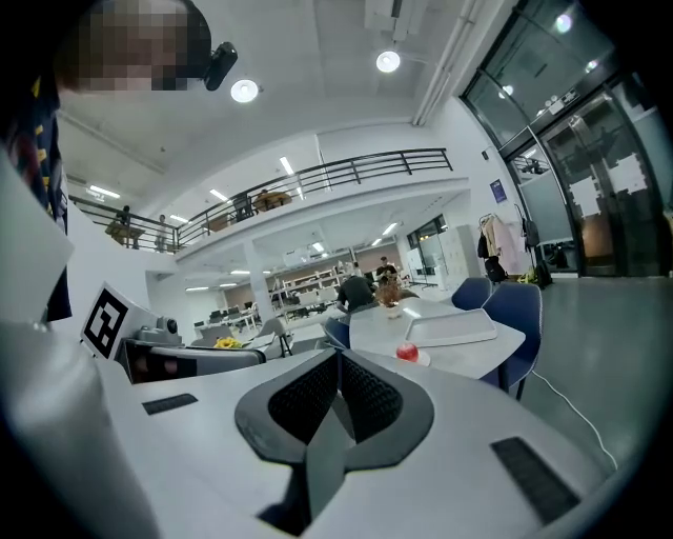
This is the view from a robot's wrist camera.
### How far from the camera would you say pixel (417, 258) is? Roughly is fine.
5.8 m

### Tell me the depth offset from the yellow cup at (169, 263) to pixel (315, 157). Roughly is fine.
I don't see the yellow cup anywhere in the frame.

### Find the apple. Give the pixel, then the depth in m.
(407, 353), 0.5 m

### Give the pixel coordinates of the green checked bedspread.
I don't see the green checked bedspread anywhere in the frame.

